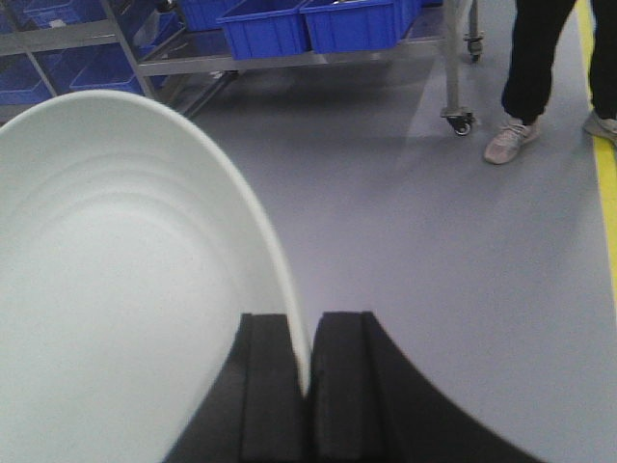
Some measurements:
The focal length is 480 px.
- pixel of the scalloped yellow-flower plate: scalloped yellow-flower plate not visible
- the surface at (460, 80) camera range: 225 cm
- the surface at (25, 360) camera distance: 19 cm
- the plate located at (115, 279) camera depth: 19 cm
